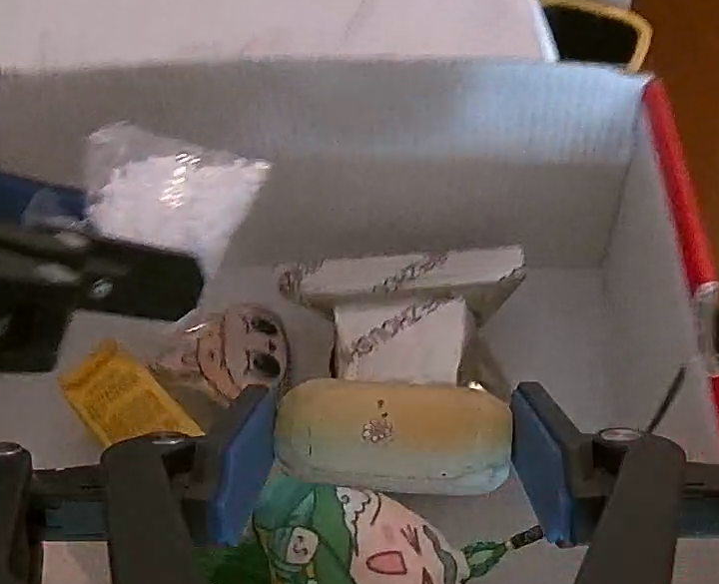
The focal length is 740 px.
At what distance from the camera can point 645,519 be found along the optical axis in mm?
74

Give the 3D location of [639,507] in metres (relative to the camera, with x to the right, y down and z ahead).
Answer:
(0.031, 0.025, 0.077)

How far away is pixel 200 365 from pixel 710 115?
1556 millimetres

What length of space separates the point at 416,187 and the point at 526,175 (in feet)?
0.14

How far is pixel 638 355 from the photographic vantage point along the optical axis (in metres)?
0.25

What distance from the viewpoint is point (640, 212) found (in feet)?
0.83

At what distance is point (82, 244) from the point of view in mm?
158

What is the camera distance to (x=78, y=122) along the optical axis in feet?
0.92

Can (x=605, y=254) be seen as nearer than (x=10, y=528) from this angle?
No

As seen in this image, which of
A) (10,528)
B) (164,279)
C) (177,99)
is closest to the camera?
(10,528)

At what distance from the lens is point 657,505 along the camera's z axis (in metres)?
0.08

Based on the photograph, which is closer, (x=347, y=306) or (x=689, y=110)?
(x=347, y=306)

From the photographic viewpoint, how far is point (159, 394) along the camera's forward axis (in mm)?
266

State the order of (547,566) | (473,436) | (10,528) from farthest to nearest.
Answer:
(547,566) > (473,436) > (10,528)

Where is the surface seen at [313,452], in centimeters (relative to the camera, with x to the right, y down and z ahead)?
(-0.9, 3.1, 14.3)

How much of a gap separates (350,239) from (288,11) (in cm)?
22.4

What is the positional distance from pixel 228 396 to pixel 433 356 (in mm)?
76

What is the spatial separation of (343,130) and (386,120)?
0.057ft

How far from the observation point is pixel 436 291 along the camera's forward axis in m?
0.28

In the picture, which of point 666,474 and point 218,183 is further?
point 218,183

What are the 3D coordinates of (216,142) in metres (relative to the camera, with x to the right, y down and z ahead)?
(-0.056, -0.058, 0.285)

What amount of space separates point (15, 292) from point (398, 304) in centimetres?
16.9

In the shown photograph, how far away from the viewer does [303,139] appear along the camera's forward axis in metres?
0.28
